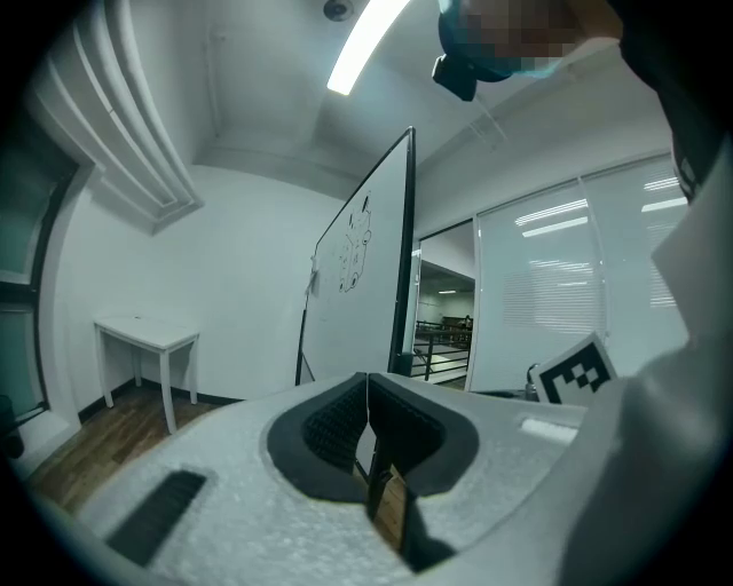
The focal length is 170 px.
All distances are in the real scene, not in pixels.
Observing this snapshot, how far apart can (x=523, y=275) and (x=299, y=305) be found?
6.973 ft

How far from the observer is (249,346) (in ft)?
4.83

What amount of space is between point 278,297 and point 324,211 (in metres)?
1.11

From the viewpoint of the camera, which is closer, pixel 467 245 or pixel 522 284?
pixel 522 284

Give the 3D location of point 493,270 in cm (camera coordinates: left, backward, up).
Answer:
(-120.3, -143.3, 19.1)

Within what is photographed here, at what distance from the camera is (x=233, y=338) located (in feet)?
4.62

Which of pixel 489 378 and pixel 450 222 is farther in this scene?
pixel 450 222

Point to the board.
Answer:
(360,275)

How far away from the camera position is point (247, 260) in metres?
1.51

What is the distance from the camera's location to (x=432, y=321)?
2.47 m

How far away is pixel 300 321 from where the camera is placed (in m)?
1.71

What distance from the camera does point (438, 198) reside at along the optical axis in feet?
7.30

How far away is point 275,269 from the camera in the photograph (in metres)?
1.63

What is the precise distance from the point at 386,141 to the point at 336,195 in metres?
1.03

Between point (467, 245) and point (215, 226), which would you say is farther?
point (467, 245)

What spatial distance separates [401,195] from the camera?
332 millimetres

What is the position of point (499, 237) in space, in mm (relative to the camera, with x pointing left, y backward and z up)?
(-1291, -1400, 518)

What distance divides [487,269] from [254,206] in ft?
8.10
